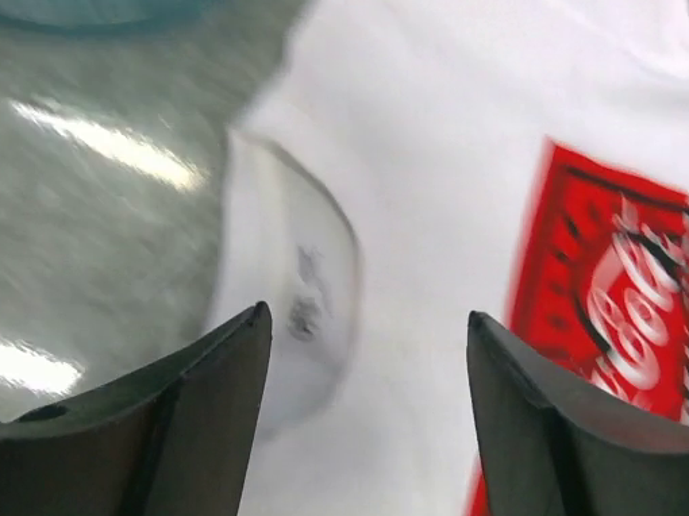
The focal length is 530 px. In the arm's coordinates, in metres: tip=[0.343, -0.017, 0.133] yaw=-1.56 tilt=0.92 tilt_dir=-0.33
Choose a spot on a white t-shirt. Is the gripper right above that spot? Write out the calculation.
White t-shirt: at (454, 52)
Spot straight below the gripper: (278, 284)
Offset right in the picture ≈ 0.096 m
Offset up in the picture ≈ 0.128 m
Picture right, in the arm's axes = (cos(yaw), sin(yaw)) = (cos(-1.56), sin(-1.56)) = (0.011, -1.000)
Picture up, in the arm's axes = (-sin(yaw), cos(yaw)) = (1.000, 0.011)
Move = offset right × picture right + offset up × picture up = 0.096 × (0.011, -1.000) + 0.128 × (1.000, 0.011) = (0.129, -0.095) m
Goal = tip + move = (0.343, -0.017) + (0.129, -0.095) = (0.472, -0.112) m
Distance to move = √(0.129² + (-0.095)²) = 0.160 m
Lined up (within 0.02 m)? 0.160 ≥ 0.02, so no
